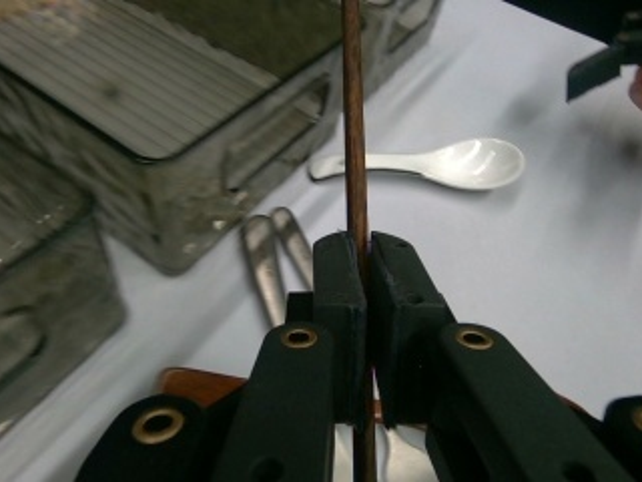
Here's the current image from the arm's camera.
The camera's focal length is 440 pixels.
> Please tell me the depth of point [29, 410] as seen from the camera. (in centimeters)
From the viewpoint of this photo, point [29, 410] is 16.5 centimeters away.
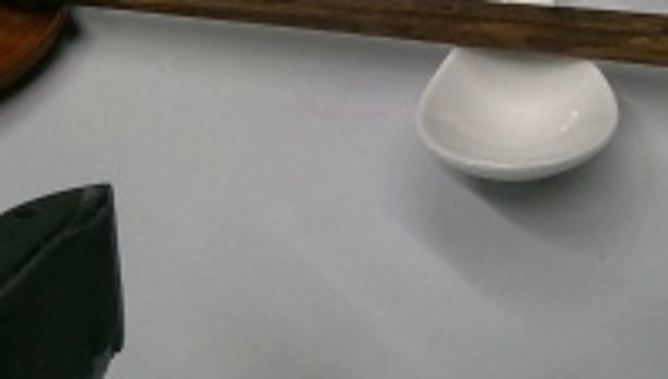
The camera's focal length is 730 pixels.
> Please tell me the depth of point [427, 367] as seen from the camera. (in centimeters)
From the viewpoint of this photo, point [427, 367] is 13.8 centimeters away.
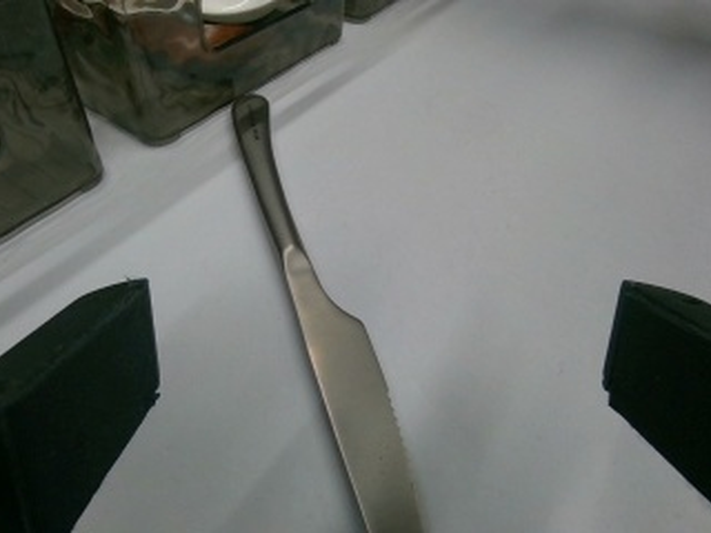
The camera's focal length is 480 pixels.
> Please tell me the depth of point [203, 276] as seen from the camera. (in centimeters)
From the viewpoint of this photo, point [203, 276] is 17.4 centimeters away.
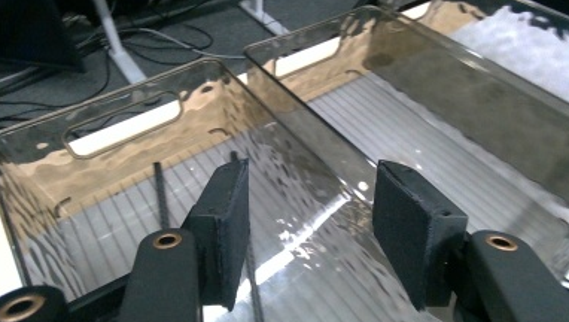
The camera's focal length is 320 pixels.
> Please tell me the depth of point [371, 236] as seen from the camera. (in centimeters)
From the viewpoint of this photo, point [371, 236] is 18.9 centimeters away.
